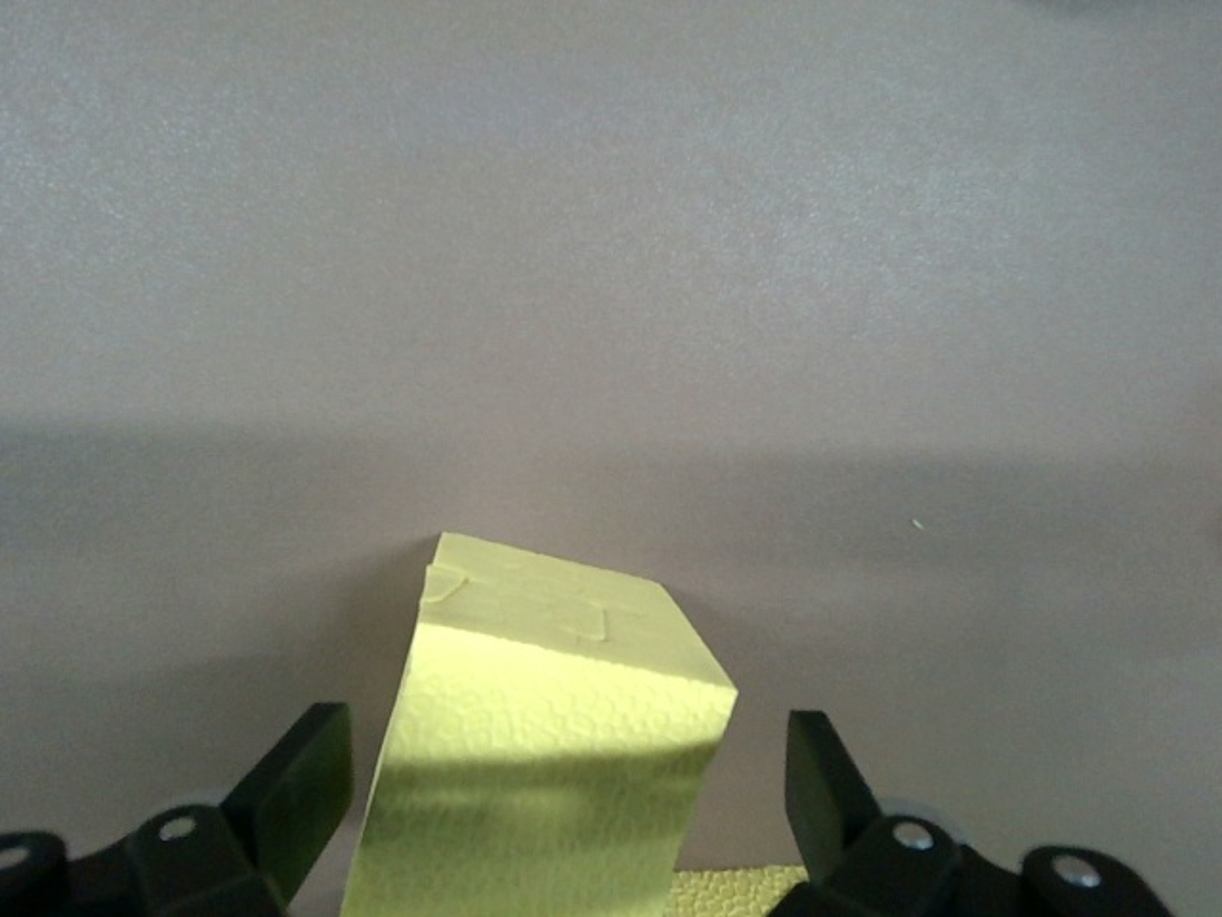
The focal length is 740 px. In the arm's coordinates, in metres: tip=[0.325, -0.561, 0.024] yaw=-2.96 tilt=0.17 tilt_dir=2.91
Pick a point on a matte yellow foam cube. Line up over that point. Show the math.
Matte yellow foam cube: at (562, 707)
Spot straight below the gripper: (570, 746)
Offset right in the picture ≈ -0.004 m
Offset up in the picture ≈ 0.025 m
Picture right, in the arm's axes = (cos(yaw), sin(yaw)) = (cos(-2.96), sin(-2.96)) = (-0.984, -0.181)
Picture up, in the arm's axes = (-sin(yaw), cos(yaw)) = (0.181, -0.984)
Move = offset right * picture right + offset up * picture up = -0.004 * (-0.984, -0.181) + 0.025 * (0.181, -0.984) = (0.008, -0.024) m
Goal = tip + move = (0.325, -0.561) + (0.008, -0.024) = (0.333, -0.585) m
Length of the move = sqrt(0.008^2 + (-0.024)^2) = 0.025 m
Lined up before moving (within 0.02 m)? 0.025 >= 0.02, so no
